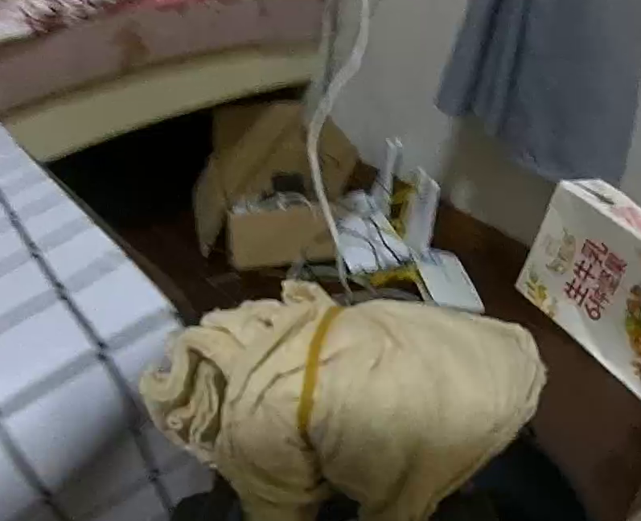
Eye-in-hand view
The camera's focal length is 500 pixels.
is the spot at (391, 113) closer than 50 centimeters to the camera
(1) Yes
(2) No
(2)
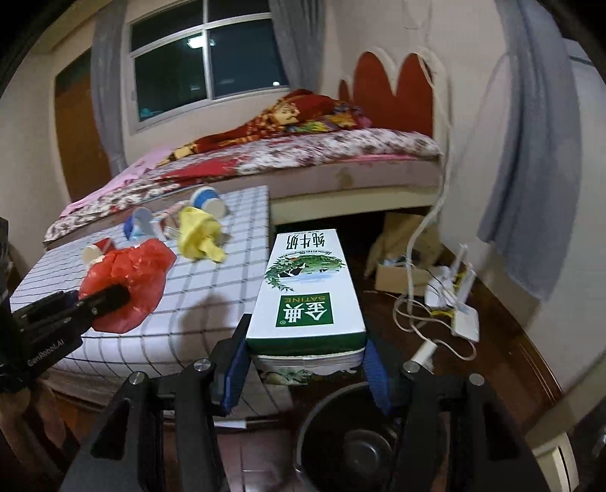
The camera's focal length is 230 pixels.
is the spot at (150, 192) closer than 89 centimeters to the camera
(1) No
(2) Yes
(2)
